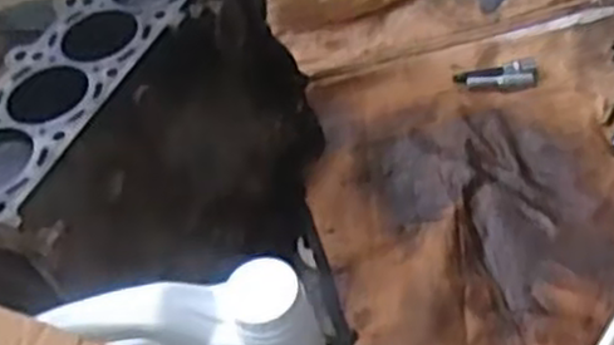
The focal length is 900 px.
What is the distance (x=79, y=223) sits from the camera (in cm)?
77.8

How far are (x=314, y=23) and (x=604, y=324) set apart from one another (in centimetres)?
51.3

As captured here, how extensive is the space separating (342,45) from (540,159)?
0.975 ft

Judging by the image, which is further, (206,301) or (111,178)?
(111,178)

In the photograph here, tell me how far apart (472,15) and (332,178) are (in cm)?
31.2

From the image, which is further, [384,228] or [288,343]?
[384,228]

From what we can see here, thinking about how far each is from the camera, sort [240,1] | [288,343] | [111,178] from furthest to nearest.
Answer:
[240,1], [111,178], [288,343]

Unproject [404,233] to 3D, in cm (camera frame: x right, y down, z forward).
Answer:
(10.1, 6.3, 92.4)

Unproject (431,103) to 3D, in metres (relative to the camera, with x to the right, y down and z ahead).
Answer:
(0.144, -0.080, 1.029)

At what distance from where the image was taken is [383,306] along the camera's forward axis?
87.4 cm

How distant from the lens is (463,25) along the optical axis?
1.09 metres

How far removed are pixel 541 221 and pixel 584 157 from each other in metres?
0.10

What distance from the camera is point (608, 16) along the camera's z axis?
3.565 ft

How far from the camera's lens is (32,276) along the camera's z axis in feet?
2.52

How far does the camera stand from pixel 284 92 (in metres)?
0.95

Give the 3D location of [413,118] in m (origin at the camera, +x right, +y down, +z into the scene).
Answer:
(0.122, -0.062, 1.018)

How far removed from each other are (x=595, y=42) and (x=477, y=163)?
0.758ft

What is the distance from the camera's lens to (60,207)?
29.76 inches

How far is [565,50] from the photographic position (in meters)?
1.04

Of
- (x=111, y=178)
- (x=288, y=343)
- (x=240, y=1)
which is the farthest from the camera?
(x=240, y=1)

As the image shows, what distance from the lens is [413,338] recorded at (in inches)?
32.67

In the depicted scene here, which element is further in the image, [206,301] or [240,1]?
[240,1]

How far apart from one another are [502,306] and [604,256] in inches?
4.79
